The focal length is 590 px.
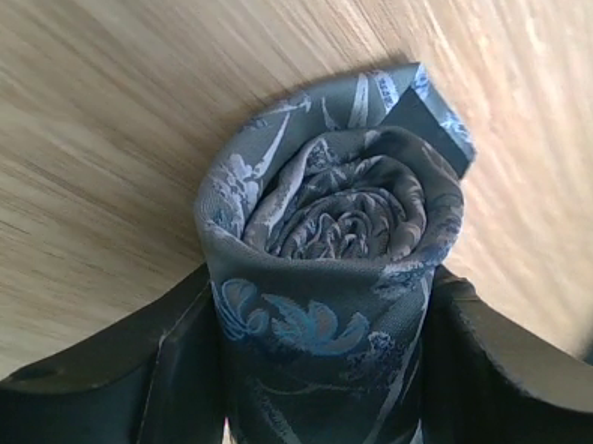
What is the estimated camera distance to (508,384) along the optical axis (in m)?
0.070

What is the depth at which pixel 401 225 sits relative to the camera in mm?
123

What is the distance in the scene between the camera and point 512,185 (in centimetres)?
24.2

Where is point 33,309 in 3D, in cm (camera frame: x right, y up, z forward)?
(-5.4, -1.8, 12.4)

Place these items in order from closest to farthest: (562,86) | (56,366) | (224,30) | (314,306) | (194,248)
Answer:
1. (56,366)
2. (314,306)
3. (224,30)
4. (194,248)
5. (562,86)

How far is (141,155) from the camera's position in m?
0.123

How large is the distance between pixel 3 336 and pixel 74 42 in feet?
0.199

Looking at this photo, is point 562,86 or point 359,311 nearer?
point 359,311

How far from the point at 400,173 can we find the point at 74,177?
0.070 metres

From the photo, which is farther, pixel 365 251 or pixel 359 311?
pixel 365 251

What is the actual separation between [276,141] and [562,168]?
0.189 metres

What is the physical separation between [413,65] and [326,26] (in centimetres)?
3.4

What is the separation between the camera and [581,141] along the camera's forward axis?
269 millimetres

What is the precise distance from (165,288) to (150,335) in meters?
0.053

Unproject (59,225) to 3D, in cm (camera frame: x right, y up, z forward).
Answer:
(-4.7, -0.1, 11.9)

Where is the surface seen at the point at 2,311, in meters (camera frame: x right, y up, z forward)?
(-0.058, -0.017, 0.120)

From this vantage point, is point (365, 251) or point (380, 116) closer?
point (365, 251)

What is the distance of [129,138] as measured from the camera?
12.0cm

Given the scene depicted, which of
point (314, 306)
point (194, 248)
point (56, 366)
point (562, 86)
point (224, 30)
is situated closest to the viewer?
point (56, 366)

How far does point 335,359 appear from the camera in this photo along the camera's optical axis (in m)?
0.102

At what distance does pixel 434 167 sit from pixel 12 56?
8.7 centimetres

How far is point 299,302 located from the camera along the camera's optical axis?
3.90 inches

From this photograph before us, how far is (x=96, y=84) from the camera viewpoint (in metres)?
0.110
